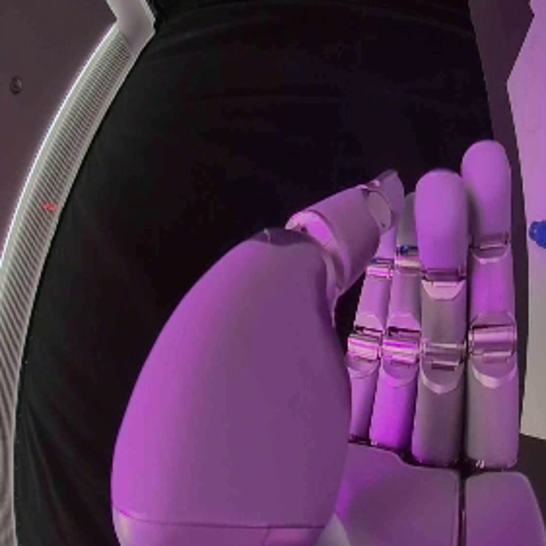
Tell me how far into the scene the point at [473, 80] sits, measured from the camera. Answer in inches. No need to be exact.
Roughly 25 in from the viewpoint.
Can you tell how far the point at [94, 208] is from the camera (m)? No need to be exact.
0.96 m from the camera.
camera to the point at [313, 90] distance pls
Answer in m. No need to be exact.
Close to 0.78 m.
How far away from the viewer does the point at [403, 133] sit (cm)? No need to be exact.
Around 65 cm.
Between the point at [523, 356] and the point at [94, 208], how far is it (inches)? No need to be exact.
51 in
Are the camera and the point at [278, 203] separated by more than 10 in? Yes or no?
Yes
